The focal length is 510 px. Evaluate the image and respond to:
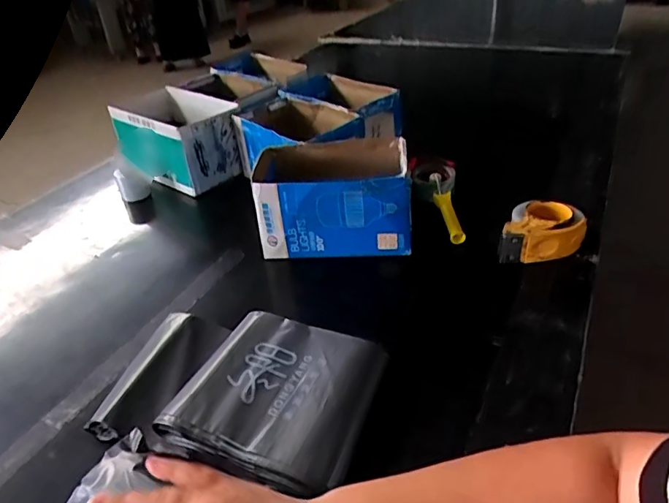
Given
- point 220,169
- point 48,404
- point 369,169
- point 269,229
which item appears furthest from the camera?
point 220,169

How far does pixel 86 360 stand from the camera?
2.508 ft

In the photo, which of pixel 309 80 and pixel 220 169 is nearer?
pixel 220 169

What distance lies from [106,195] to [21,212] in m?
0.18

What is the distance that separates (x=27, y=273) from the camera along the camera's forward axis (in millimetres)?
932

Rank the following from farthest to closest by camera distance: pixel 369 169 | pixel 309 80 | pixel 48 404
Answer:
pixel 309 80, pixel 369 169, pixel 48 404

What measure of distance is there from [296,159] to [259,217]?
0.15 meters

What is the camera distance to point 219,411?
0.61 m

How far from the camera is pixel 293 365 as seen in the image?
0.67 metres

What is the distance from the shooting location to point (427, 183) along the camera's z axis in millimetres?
1027

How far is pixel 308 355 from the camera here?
26.69 inches

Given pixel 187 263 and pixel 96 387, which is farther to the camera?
pixel 187 263

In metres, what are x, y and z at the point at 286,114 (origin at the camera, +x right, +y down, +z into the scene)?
(-0.111, -0.317, 1.190)

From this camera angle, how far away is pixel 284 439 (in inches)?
22.88

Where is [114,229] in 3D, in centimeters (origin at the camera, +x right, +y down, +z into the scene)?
(-45.1, -4.4, 105.1)

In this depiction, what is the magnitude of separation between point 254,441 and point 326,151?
557mm

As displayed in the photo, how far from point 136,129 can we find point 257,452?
0.82 metres

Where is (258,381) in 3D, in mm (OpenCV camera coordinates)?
(-96, 164, 649)

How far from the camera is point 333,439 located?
580 mm

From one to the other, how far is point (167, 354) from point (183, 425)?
0.16 meters

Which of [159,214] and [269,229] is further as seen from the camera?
[159,214]

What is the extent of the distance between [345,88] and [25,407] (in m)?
0.94

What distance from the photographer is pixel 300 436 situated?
23.20 inches
